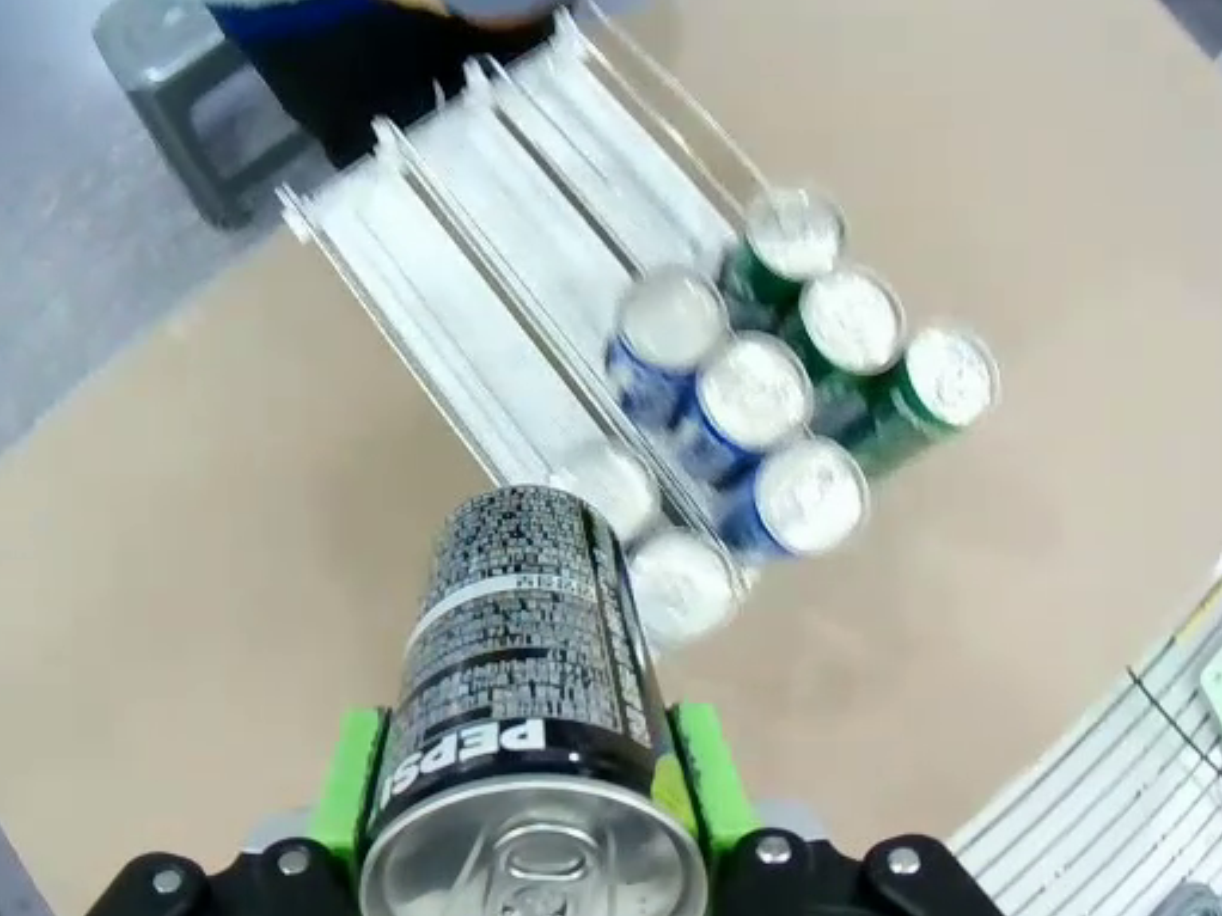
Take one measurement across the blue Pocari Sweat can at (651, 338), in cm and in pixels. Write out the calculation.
Actual span ≈ 4.2 cm
Edges: (618, 318), (696, 365)
Span in the image = √((696 − 618)² + (365 − 318)²) = 91 px
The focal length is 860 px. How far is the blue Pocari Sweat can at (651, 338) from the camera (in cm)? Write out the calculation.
Depth = focal length × actual span ÷ span in the image = 860 × 4.2 ÷ 91 = 39.7 cm
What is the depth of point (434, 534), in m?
0.524
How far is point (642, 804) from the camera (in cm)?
10.3
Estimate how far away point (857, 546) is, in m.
0.505
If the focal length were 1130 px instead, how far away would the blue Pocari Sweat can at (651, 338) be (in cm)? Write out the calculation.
Depth = focal length × actual span ÷ span in the image = 1130 × 4.2 ÷ 91 = 52.2 cm
